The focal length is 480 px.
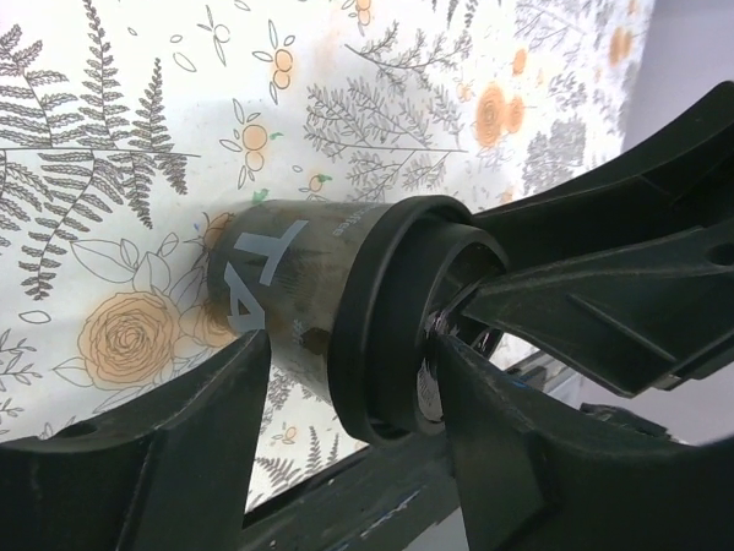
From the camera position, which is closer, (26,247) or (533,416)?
(533,416)

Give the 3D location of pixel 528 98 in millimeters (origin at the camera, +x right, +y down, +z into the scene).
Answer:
(134, -147, 403)

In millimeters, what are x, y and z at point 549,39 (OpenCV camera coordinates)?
(153, -198, 408)

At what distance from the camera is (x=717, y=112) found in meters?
0.18

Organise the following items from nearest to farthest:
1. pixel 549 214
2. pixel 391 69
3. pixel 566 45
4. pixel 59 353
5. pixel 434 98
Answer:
pixel 59 353
pixel 549 214
pixel 391 69
pixel 434 98
pixel 566 45

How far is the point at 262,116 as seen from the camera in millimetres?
211

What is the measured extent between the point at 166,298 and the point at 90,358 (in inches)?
1.41

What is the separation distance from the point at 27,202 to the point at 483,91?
0.963ft

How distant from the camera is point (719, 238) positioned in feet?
0.50

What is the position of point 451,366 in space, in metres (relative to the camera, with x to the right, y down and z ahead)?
(0.022, 0.024, 0.124)

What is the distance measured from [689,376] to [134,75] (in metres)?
0.23

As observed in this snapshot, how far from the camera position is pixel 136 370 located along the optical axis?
0.19m

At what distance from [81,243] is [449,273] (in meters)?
0.13

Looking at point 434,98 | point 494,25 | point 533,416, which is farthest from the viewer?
point 494,25

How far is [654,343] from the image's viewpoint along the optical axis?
0.17m

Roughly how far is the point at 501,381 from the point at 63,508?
3.15 inches

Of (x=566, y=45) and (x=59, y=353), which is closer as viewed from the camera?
(x=59, y=353)

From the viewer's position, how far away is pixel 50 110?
150 millimetres

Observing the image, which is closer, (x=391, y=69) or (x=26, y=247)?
(x=26, y=247)

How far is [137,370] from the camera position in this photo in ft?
0.63

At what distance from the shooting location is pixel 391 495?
0.38m

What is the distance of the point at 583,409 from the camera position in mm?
484

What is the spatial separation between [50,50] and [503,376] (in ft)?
0.54
